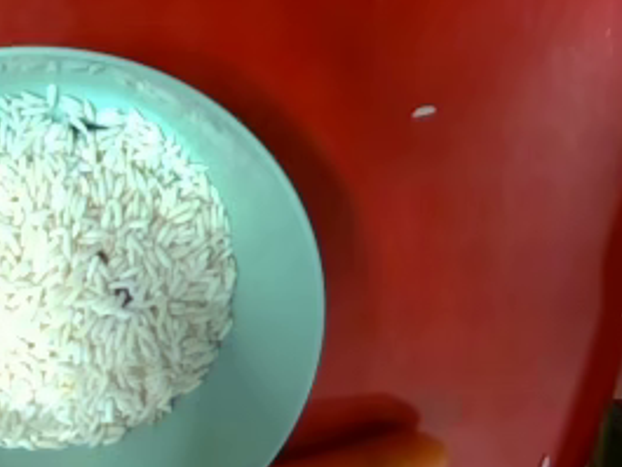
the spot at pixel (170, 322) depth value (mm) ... 197
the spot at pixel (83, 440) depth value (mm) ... 202
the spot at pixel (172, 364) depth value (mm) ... 201
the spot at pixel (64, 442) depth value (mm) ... 201
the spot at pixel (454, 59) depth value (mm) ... 213
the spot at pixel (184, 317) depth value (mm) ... 199
